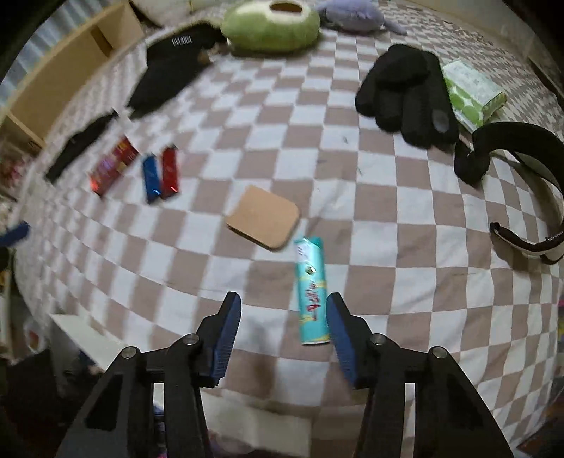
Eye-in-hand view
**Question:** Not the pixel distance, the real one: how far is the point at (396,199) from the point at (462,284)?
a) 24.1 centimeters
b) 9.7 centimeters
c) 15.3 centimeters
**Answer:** b

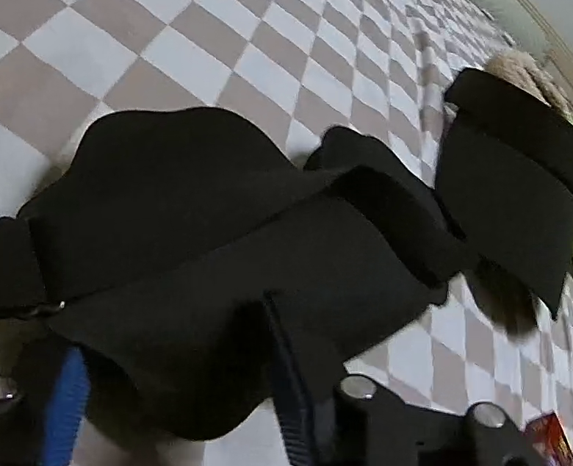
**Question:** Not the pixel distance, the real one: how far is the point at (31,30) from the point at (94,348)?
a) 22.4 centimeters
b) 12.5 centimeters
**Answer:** b

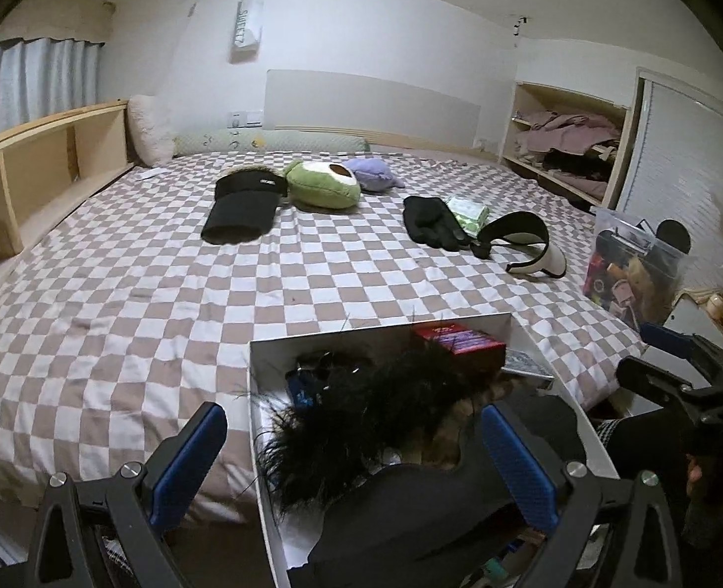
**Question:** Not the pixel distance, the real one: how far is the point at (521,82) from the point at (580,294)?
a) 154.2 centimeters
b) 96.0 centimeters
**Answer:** a

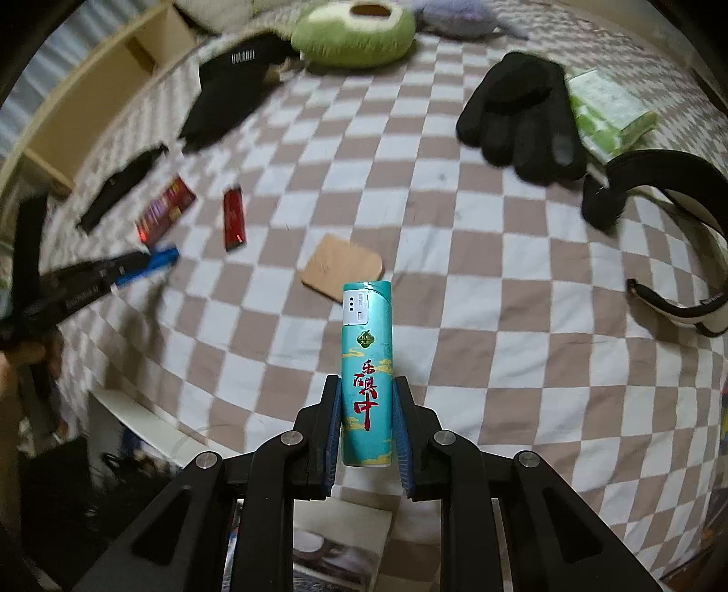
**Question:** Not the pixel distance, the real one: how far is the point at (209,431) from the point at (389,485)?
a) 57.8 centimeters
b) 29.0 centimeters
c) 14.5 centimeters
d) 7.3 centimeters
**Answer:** c

